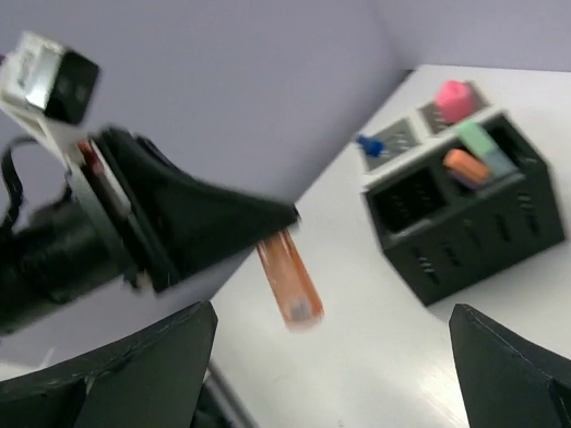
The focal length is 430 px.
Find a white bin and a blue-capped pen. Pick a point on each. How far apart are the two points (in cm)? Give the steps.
White bin: pixel (394, 137), depth: about 59.2 cm
Blue-capped pen: pixel (370, 145), depth: about 58.0 cm
Offset in the image plane: about 3.7 cm
Depth offset = 59.2 - 58.0 = 1.2 cm
Distance = sqrt(offset in the image plane^2 + depth offset^2) = sqrt(3.7^2 + 1.2^2) = 3.9 cm
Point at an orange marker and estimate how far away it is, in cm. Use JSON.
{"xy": [466, 166], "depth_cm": 47.2}
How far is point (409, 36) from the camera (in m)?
0.847
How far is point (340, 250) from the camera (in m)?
0.689
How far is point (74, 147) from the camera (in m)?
0.239
